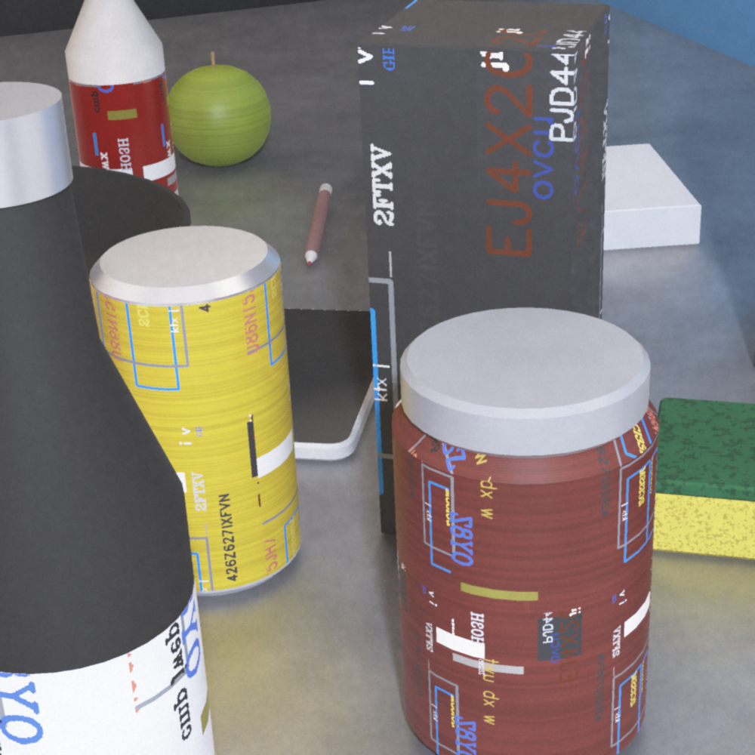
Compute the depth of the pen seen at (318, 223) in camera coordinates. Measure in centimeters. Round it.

~87 centimetres

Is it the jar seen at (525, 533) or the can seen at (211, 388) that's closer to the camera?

The jar

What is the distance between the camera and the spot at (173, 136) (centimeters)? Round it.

~98 centimetres

